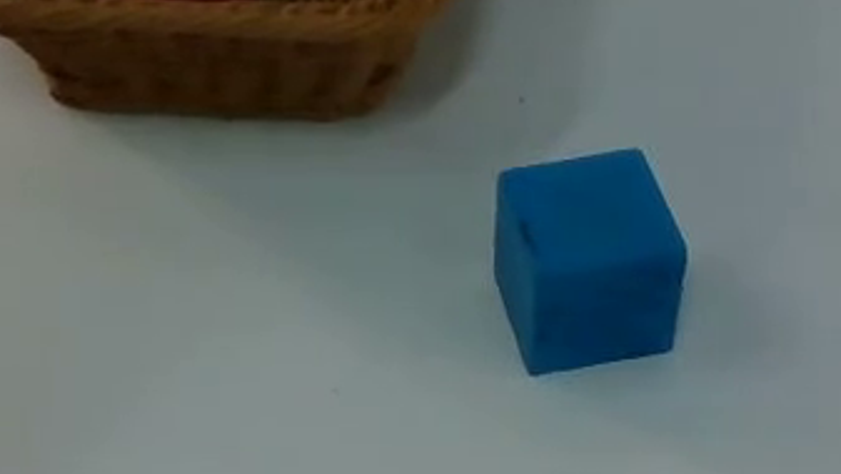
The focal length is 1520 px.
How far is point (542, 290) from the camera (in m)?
0.476
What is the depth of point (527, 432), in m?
0.491
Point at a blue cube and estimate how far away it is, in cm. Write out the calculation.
Location: (592, 258)
Edge pixels: (572, 157), (609, 363)
Apparent size = sqrt((609 - 572)^2 + (363 - 157)^2) = 209 px
Physical size: about 6.9 cm
Distance from the camera = focal length * physical size / apparent size = 1520 * 6.9 / 209 = 50.2 cm
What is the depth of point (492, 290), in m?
0.534
